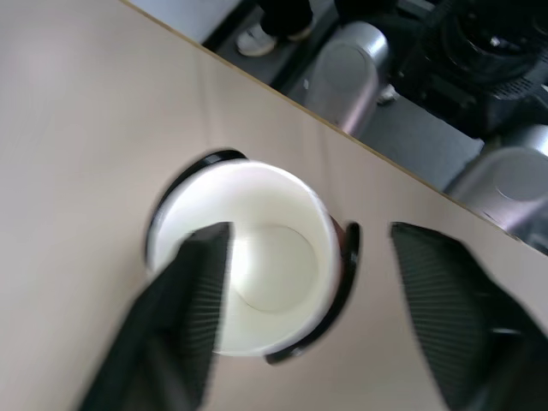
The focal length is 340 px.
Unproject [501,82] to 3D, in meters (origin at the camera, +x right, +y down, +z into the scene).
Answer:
(0.242, -0.134, 0.358)

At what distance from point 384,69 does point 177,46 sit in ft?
0.833

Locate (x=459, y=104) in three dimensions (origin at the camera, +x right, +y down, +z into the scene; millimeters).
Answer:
(215, -121, 391)

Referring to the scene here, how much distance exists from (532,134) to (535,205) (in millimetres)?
91

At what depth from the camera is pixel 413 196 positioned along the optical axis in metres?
0.251

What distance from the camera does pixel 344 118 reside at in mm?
467

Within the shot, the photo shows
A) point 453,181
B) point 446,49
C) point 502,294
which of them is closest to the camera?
point 502,294

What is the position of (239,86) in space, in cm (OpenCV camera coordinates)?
(-2.9, -10.2, 28.5)

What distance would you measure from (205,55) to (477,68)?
0.282m

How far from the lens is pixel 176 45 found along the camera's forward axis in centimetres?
30.0

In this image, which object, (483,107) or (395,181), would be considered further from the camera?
(483,107)

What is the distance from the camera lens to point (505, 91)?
0.361 meters

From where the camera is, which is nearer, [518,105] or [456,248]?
[456,248]

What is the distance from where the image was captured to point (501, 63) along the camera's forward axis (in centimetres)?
34.2

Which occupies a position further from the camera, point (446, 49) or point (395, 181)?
point (446, 49)

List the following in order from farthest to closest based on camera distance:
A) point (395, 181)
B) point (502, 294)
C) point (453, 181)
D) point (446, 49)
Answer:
point (453, 181) → point (446, 49) → point (395, 181) → point (502, 294)

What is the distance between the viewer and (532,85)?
0.358 metres

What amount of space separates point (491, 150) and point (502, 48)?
119mm

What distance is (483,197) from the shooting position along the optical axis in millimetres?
425

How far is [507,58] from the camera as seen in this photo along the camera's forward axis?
1.100ft

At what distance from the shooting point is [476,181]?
419 mm

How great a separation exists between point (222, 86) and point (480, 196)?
347 millimetres

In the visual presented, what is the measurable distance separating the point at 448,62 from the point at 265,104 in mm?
227
